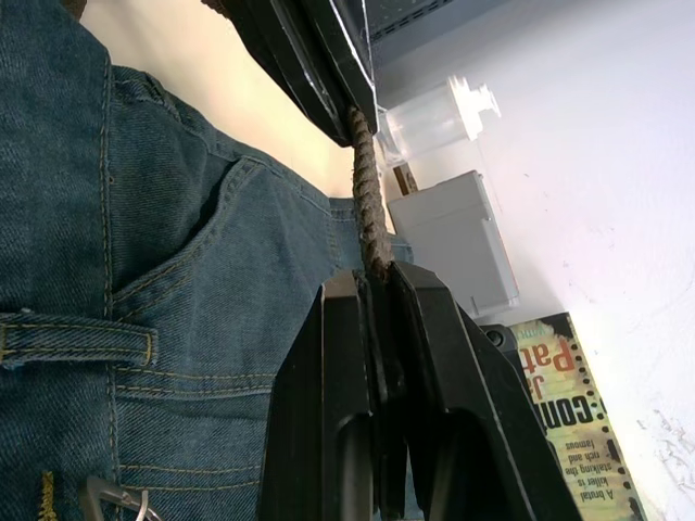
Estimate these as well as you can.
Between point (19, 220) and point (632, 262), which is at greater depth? point (632, 262)
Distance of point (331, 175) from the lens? 446mm
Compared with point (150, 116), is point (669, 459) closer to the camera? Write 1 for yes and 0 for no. 0
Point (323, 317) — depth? 69mm
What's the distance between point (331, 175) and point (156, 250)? 282mm
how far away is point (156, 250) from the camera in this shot 184mm
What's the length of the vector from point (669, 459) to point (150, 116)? 623mm
